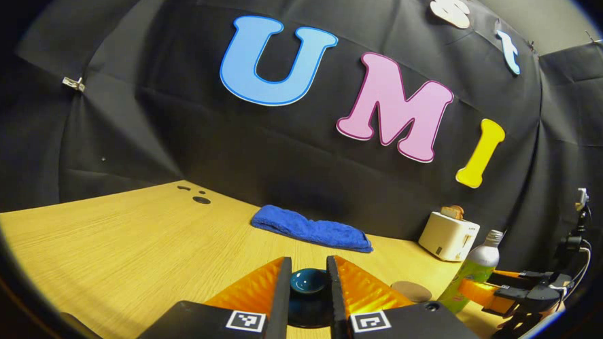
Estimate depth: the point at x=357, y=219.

About 67.8cm.

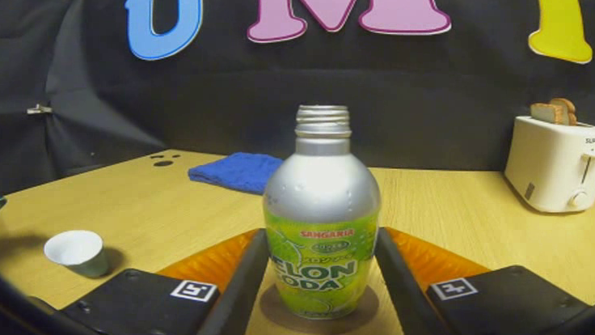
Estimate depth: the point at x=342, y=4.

About 36.5cm.

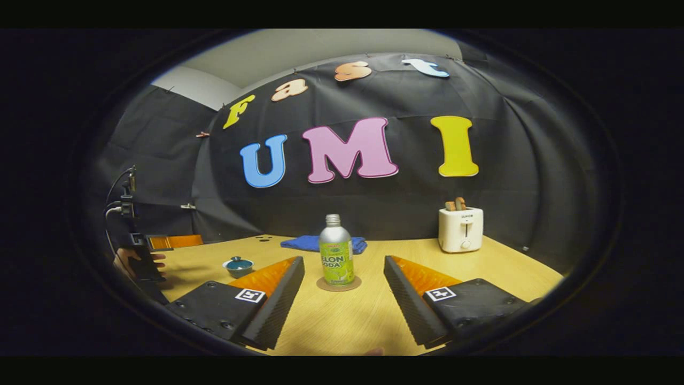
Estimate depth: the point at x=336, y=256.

About 33.0cm.

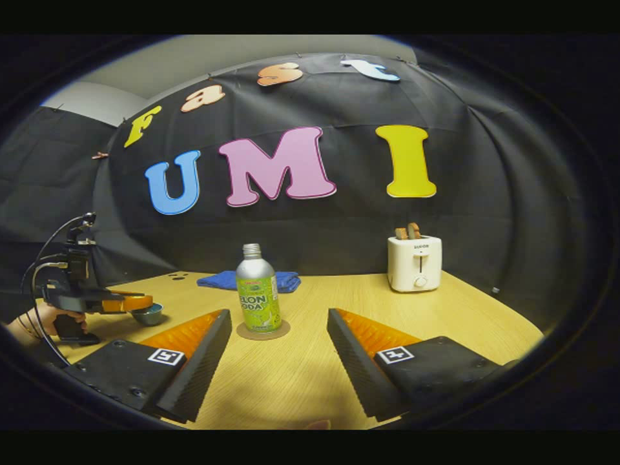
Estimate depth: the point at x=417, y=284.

About 39.6cm.

